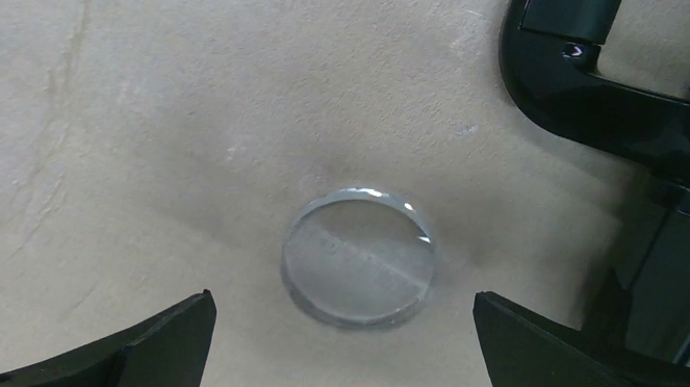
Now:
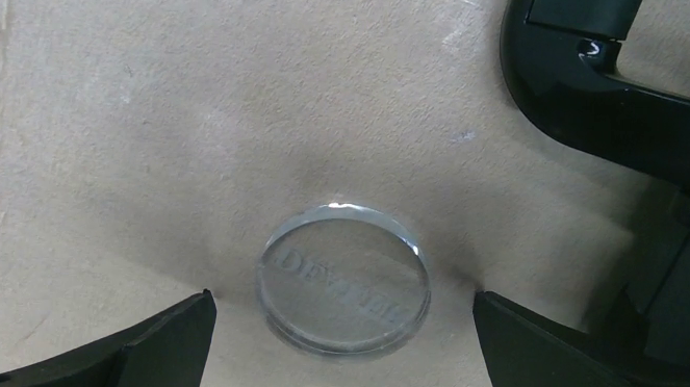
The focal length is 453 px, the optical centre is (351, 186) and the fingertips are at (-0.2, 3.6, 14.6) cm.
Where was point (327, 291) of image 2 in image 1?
[345, 267]
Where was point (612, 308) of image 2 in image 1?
[601, 289]
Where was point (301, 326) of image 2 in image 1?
[320, 300]
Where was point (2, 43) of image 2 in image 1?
[76, 44]
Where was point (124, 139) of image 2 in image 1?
[172, 128]
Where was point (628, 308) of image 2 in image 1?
[615, 286]
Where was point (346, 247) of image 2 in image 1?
[362, 226]
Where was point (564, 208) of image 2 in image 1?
[558, 194]
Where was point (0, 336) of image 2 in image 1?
[52, 304]
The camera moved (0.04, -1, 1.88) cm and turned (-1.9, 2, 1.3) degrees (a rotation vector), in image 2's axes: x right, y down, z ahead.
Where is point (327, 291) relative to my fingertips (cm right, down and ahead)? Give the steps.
Match in image 1: (345, 267)
Lens distortion: small
With the camera's turn undone = (345, 267) rotated by (1.9, -2, -1.3) degrees = (331, 252)
Disparity in y = 252 - 291 = -39 px
Pixels from centre = 252 - 186 = 66 px
Depth = (focal length * move down - pixels from centre * move ahead) / disparity = (453 * (-1) - 66 * 1.88) / (-39) = (-453 - 124.08) / (-39) = -577.08 / (-39) = 14.8 cm
Right of the camera = (x - centre x) * depth / focal length = (327 - 351) * 14.8 / 453 = -0.8 cm
Down from the camera = (y - centre y) * depth / focal length = (291 - 186) * 14.8 / 453 = 3.4 cm
From the fingertips = (right, down, depth) - fingertips = (-0.8, 3.4, 14.8) - (-0.2, 3.6, 14.6) = (-0.6, -0.2, 0.2) cm
Between the fingers? yes
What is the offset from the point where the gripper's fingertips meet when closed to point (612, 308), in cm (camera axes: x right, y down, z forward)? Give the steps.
Match in image 1: (601, 289)
Lens distortion: small
With the camera's turn undone = (601, 289) rotated by (1.9, -2, -1.3) degrees = (581, 266)
Disparity in y = 266 - 308 = -42 px
Pixels from centre = 266 - 186 = 80 px
Depth = (focal length * move down - pixels from centre * move ahead) / disparity = (453 * (-1) - 80 * 1.88) / (-42) = (-453 - 150.4) / (-42) = -603.4 / (-42) = 14.4 cm
Right of the camera = (x - centre x) * depth / focal length = (612 - 351) * 14.4 / 453 = 8.3 cm
Down from the camera = (y - centre y) * depth / focal length = (308 - 186) * 14.4 / 453 = 3.9 cm
From the fingertips = (right, down, depth) - fingertips = (8.3, 3.9, 14.4) - (-0.2, 3.6, 14.6) = (8.5, 0.3, -0.2) cm
Between the fingers? no
